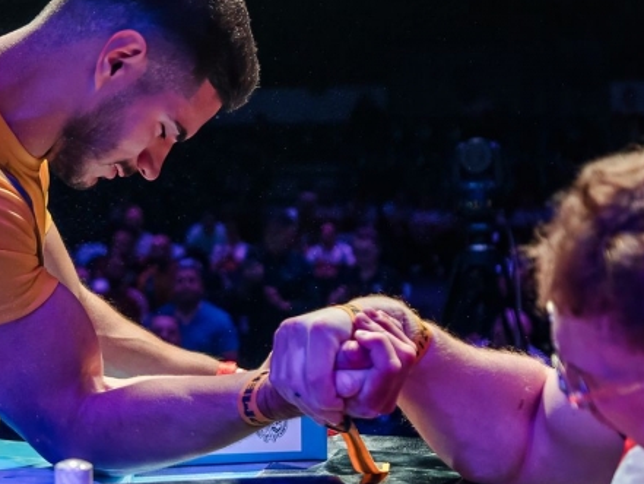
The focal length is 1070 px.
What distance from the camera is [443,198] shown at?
202 inches

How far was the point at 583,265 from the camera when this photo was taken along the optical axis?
2.44 ft

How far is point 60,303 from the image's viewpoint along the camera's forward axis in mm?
1236

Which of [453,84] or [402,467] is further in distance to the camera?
[453,84]

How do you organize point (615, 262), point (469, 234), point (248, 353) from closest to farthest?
point (615, 262) → point (469, 234) → point (248, 353)

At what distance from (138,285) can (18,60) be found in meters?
3.49

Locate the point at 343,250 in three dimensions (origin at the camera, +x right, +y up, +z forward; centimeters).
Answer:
(10, -4, 498)

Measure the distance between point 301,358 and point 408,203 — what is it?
396cm

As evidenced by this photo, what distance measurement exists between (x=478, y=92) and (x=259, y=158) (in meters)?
1.06

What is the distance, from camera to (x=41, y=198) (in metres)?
1.54

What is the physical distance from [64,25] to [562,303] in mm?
947

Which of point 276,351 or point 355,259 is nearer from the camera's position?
point 276,351

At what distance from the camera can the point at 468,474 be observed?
3.92 feet

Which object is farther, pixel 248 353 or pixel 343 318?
pixel 248 353

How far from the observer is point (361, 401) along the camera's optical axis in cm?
118

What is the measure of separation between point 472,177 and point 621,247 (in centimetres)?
229

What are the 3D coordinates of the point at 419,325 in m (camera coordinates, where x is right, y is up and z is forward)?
(0.12, -0.10, 1.30)

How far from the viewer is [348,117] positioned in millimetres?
5087

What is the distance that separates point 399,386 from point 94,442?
0.35m

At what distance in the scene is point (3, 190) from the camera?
1223 mm

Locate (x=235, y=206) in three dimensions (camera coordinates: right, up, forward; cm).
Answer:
(-41, 17, 513)

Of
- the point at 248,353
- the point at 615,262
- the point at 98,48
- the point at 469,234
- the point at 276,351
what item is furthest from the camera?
the point at 248,353

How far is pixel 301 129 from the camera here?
16.5 ft
